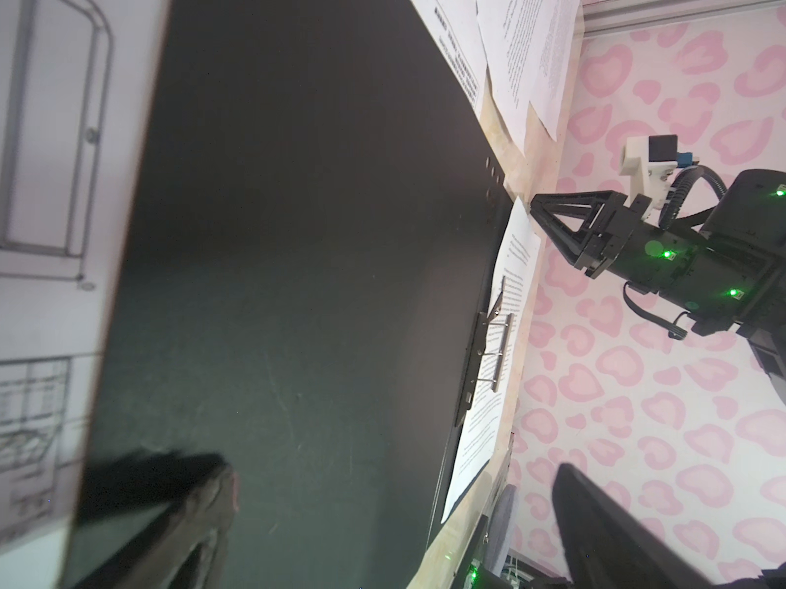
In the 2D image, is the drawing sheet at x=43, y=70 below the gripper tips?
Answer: No
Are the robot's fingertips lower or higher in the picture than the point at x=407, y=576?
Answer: Higher
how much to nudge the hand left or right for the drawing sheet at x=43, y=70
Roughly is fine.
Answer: Left by 5 cm
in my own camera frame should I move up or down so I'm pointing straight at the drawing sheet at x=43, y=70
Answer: Up
